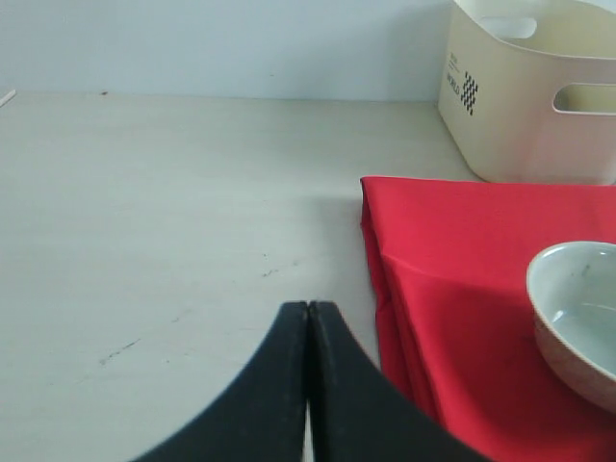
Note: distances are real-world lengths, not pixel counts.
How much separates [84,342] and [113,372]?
1.35 inches

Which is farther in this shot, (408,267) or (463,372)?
(408,267)

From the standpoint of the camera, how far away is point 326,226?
1.363 ft

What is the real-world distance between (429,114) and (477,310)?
0.366 metres

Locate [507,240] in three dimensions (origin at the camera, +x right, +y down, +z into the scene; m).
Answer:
(0.153, 0.023, 0.363)

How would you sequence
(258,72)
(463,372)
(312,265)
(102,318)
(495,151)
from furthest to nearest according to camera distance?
1. (258,72)
2. (495,151)
3. (312,265)
4. (102,318)
5. (463,372)

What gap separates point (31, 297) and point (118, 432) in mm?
135

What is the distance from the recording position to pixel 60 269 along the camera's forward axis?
0.363 metres

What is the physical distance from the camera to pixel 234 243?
394 millimetres

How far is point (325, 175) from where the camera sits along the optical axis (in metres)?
0.486

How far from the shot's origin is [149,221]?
413 mm

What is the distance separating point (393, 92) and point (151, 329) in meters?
0.456

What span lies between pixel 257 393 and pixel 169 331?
261mm

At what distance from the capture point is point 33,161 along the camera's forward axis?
0.490m

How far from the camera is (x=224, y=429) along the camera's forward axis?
65 millimetres

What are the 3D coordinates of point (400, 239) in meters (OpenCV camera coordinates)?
(0.071, 0.022, 0.354)

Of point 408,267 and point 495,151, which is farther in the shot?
point 495,151

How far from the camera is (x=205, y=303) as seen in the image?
1.110ft

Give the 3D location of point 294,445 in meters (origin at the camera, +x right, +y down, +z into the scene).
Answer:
(-0.002, 0.031, 0.063)

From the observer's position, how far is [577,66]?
38.6cm

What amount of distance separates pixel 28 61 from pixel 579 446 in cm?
68.7

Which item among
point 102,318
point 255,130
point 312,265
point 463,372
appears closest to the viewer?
point 463,372

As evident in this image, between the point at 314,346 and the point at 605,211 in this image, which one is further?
the point at 605,211
